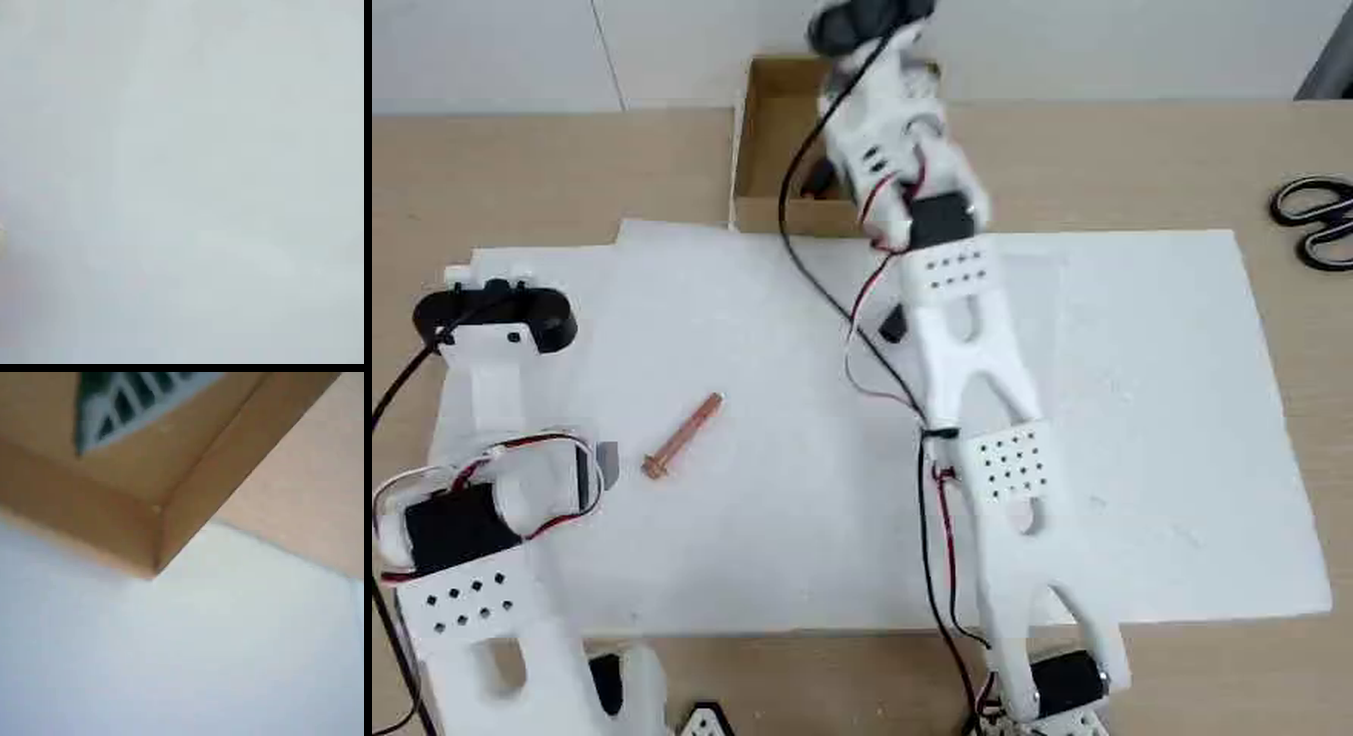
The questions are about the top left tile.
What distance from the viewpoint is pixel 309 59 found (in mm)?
226

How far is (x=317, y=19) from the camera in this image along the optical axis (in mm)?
226

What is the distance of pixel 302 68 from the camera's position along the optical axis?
22.7cm

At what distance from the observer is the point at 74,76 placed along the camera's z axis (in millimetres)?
232

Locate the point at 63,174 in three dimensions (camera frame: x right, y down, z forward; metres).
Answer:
(-0.033, -0.002, 0.231)

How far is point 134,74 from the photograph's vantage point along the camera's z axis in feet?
0.76

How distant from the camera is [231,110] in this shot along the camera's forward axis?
228 mm

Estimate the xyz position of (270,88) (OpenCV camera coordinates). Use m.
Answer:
(0.024, -0.026, 0.227)

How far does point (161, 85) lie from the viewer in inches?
9.06

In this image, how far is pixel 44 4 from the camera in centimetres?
23.2

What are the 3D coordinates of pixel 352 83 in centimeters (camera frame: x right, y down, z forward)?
(4.6, -2.7, 22.5)

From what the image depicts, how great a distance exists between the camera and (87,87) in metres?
0.23
